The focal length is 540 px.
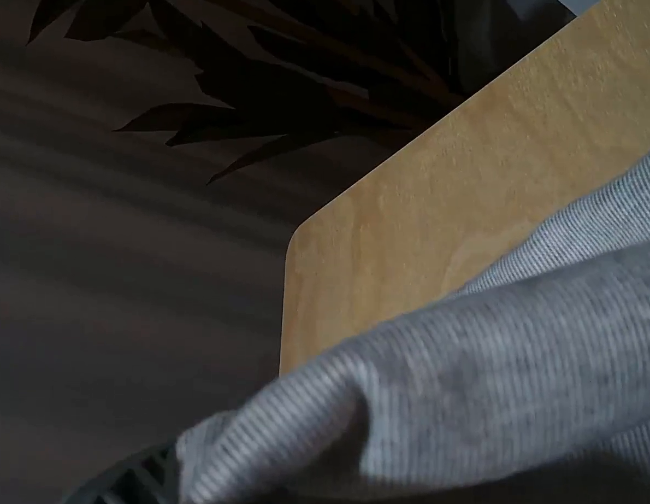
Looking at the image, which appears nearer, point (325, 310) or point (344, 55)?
point (325, 310)

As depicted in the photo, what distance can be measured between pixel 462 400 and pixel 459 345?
11 mm

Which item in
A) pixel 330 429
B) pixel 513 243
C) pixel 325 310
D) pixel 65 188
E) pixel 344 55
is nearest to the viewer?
pixel 330 429

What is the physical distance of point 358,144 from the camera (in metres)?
1.238

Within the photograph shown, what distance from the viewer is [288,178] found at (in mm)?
1079

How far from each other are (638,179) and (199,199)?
83.9 centimetres

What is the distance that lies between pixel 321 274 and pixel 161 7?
588 mm

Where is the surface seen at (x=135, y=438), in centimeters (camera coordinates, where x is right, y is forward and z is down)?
(-26.2, 71.0, 26.7)

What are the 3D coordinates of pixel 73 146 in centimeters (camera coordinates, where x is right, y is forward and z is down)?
(-40.6, 82.8, -18.4)

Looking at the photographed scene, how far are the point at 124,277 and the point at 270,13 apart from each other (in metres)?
0.456

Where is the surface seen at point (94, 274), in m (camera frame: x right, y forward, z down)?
(-0.344, 0.765, 0.030)

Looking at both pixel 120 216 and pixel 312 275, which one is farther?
pixel 120 216

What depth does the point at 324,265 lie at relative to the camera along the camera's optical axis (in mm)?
314

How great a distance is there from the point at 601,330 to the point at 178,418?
74.2cm

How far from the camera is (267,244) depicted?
0.989 m

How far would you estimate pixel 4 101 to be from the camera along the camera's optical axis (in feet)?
2.573

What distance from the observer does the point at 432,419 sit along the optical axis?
10.7cm

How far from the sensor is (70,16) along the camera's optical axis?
30.21 inches

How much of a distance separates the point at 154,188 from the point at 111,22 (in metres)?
0.310

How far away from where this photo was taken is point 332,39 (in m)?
0.859

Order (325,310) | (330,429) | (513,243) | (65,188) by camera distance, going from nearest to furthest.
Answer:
1. (330,429)
2. (513,243)
3. (325,310)
4. (65,188)

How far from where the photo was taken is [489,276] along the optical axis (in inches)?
7.80

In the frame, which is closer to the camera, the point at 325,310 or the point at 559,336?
the point at 559,336
